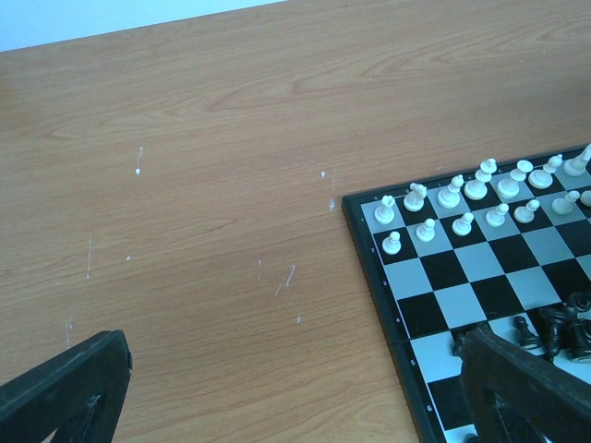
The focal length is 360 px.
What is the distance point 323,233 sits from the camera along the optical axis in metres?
0.35

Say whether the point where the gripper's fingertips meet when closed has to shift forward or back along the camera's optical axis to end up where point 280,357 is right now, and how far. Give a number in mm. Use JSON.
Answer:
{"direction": "forward", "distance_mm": 198}

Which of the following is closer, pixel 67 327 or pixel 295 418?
pixel 295 418

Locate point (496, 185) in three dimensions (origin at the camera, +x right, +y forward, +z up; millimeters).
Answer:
(195, 341, 37)

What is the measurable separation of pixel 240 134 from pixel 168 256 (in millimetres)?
164

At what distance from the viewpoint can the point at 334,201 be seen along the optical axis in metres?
0.36

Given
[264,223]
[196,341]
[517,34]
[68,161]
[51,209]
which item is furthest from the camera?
[517,34]

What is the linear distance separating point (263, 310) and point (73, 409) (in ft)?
0.80

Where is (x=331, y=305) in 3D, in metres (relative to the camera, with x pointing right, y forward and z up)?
(0.034, 0.311, -0.071)

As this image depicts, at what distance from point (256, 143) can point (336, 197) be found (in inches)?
4.56

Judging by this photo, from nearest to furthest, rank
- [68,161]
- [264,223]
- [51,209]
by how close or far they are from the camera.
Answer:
1. [264,223]
2. [51,209]
3. [68,161]

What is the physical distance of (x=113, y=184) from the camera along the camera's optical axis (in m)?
0.39

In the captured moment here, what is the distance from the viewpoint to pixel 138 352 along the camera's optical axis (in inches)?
11.88

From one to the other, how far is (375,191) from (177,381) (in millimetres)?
243

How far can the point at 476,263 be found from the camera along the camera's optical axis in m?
0.30

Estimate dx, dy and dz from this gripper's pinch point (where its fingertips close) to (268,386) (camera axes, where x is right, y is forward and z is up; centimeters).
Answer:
(-1.9, 18.7, -9.4)

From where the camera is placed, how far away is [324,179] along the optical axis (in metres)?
0.38

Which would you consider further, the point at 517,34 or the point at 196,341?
the point at 517,34

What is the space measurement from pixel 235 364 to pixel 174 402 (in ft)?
0.18

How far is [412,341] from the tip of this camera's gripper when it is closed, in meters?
0.21

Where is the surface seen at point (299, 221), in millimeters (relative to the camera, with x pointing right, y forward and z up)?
(7, 356, 2)

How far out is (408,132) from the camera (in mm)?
403

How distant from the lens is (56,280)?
0.34 m

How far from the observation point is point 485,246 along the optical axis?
311 mm

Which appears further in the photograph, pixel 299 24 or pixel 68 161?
pixel 299 24

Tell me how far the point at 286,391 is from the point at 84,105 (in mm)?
429

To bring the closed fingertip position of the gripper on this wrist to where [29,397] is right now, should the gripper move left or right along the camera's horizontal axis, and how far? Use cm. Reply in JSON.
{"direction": "left", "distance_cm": 4.6}
